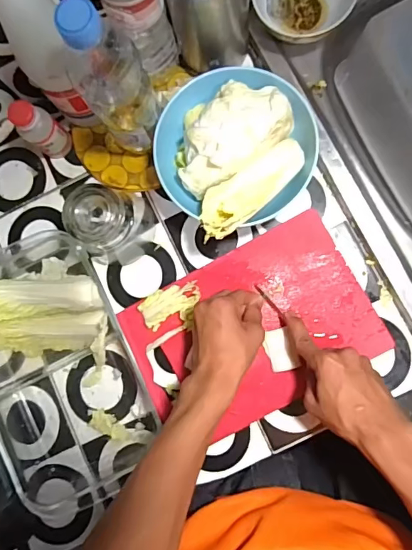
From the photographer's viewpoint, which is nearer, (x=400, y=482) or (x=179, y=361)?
(x=400, y=482)

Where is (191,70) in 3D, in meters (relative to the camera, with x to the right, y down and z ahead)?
(-0.019, -0.256, 0.542)

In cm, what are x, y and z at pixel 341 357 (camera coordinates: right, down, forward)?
(13.1, 7.8, 44.2)

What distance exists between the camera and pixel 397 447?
0.392m

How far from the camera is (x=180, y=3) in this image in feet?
1.383

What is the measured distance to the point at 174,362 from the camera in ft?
1.745

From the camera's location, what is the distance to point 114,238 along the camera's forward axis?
481 millimetres

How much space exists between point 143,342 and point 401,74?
1.386 feet

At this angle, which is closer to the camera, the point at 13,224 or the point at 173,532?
the point at 173,532

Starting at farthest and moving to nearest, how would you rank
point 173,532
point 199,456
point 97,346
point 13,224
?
point 13,224
point 97,346
point 199,456
point 173,532

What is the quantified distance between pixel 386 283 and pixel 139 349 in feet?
0.968

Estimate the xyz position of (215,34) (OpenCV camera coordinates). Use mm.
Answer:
(11, -263, 469)

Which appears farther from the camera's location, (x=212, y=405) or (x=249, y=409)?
(x=249, y=409)

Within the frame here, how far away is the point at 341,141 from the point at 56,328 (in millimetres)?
404

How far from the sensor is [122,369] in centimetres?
53.7

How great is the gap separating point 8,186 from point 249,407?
0.404m

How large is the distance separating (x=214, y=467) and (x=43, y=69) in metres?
0.461

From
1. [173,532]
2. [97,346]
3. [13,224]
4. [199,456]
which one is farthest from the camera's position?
[13,224]

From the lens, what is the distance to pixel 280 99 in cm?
45.6

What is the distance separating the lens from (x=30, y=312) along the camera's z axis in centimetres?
52.0

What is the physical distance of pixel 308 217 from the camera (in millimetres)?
523

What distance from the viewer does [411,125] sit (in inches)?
19.65

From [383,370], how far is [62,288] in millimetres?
372
